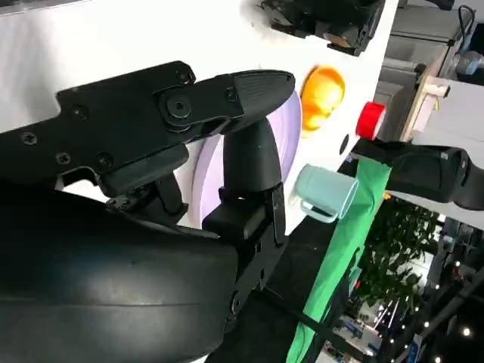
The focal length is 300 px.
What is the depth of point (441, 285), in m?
4.71
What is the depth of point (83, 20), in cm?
15.3
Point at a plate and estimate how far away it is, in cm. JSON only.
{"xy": [291, 147], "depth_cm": 40.6}
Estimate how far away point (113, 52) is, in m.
0.17
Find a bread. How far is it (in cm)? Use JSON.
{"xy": [321, 94], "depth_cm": 40.6}
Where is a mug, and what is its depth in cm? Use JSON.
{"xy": [324, 193], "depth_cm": 52.9}
